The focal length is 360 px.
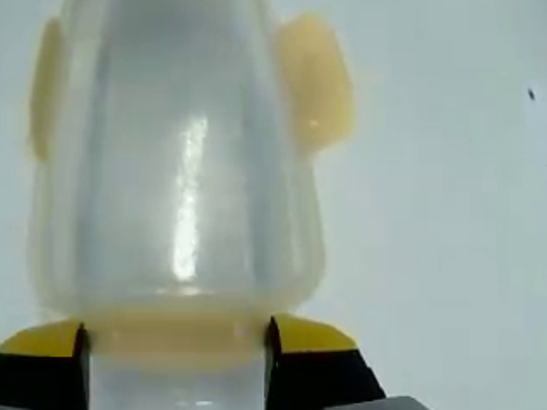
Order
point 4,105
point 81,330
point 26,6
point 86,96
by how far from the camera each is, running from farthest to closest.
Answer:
1. point 26,6
2. point 4,105
3. point 86,96
4. point 81,330

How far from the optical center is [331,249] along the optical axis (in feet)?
0.734

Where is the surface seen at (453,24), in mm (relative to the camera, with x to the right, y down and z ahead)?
(199, -168, 310)

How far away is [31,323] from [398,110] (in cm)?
29.0

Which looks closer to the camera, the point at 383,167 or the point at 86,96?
the point at 86,96

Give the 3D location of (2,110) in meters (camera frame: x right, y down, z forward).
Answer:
(-0.187, -0.062, 0.195)

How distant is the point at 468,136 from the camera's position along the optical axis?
27.3 cm

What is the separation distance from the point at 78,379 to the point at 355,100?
242 millimetres

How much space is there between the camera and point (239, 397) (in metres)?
0.192

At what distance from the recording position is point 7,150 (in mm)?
191

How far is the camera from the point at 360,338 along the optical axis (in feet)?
0.707

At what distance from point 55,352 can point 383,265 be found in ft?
0.646

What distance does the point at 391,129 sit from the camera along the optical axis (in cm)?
25.6

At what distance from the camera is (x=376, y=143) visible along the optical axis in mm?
250

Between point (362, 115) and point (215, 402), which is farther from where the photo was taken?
point (362, 115)

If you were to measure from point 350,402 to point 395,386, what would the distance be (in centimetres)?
17.3

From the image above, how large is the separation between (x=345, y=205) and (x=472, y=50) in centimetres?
22.9

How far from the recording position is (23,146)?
0.194m

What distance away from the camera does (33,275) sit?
0.590 ft

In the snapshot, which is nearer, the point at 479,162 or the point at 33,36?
the point at 33,36

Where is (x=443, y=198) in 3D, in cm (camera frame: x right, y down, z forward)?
(12.9, 0.0, 25.2)

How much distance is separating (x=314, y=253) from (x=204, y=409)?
112 mm

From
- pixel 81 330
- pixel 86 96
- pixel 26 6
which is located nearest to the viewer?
pixel 81 330
